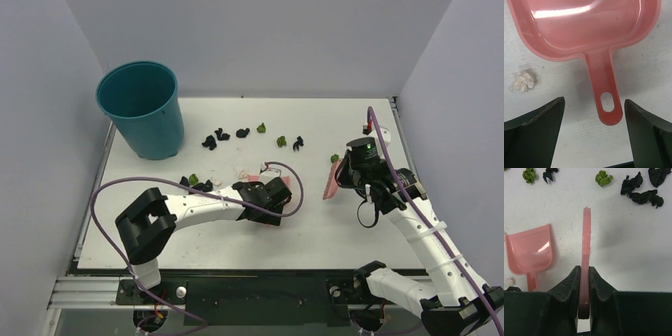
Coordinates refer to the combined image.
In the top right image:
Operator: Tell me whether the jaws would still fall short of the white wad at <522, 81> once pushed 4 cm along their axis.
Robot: No
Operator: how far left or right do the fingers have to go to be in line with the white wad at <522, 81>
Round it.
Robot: Left by 0.09 m
